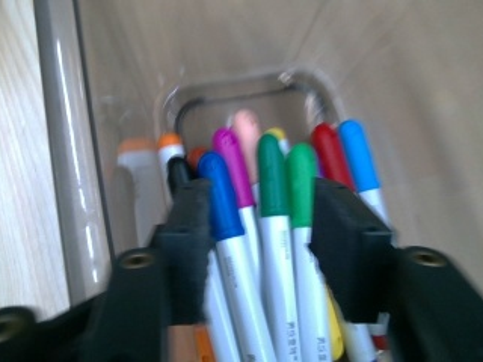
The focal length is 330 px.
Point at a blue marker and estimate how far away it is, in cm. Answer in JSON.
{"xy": [221, 195], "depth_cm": 17.5}
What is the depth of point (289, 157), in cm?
18.9
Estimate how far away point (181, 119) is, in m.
0.213
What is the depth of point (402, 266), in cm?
6.6
